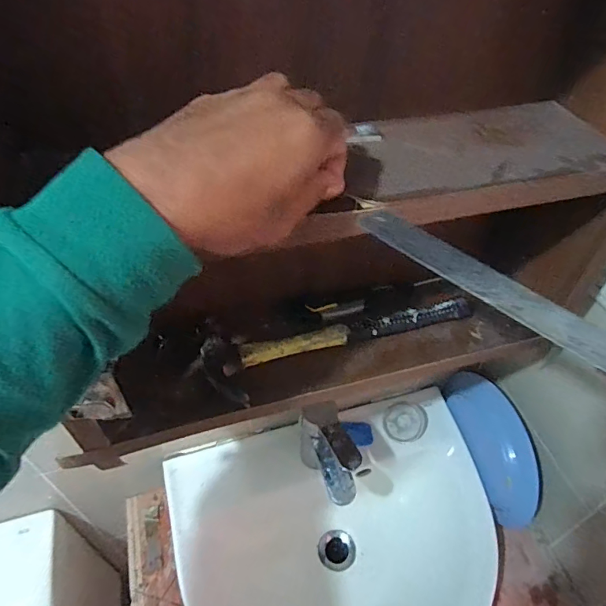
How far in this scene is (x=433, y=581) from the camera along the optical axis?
2.125ft

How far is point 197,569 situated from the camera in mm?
650

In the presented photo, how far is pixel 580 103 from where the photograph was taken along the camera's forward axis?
386mm

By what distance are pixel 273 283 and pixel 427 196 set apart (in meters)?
0.22

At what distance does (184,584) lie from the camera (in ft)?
2.01

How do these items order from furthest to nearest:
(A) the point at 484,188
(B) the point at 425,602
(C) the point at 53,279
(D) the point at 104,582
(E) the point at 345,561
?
(D) the point at 104,582
(E) the point at 345,561
(B) the point at 425,602
(A) the point at 484,188
(C) the point at 53,279

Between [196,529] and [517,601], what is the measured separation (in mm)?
484

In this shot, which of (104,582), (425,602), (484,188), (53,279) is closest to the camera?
(53,279)

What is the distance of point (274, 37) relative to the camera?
0.36 m

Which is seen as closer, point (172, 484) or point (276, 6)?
point (276, 6)

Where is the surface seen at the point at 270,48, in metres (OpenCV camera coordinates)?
(-0.024, -0.201, 0.367)

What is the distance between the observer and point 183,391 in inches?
18.04

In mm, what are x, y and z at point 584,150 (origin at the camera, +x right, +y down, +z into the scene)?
(227, -122, 358)

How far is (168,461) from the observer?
27.81 inches

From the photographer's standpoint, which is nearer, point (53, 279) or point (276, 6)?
point (53, 279)

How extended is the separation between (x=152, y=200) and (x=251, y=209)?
0.05 m

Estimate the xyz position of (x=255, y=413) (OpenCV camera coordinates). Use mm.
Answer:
(-44, 107, 444)

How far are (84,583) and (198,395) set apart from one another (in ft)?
1.98

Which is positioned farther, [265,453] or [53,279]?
[265,453]

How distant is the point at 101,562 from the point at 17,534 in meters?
0.20

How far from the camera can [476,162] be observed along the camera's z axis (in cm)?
35.0

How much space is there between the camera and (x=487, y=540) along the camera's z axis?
63.5 cm

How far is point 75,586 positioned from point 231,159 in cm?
87.2
